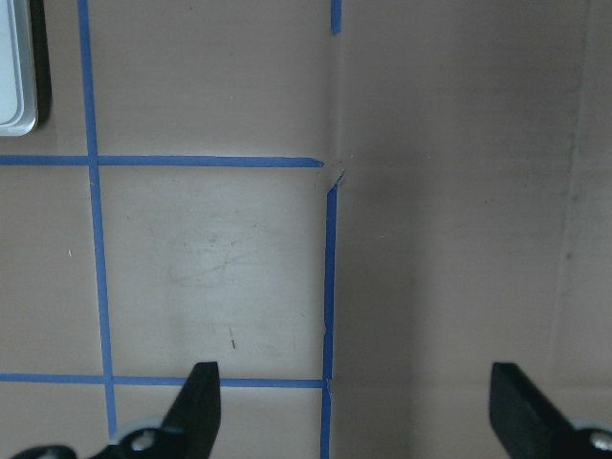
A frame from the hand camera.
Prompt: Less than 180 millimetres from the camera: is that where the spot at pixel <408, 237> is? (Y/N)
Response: N

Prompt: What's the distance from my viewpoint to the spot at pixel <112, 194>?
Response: 446 millimetres

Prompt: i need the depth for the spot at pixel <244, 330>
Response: 474 millimetres

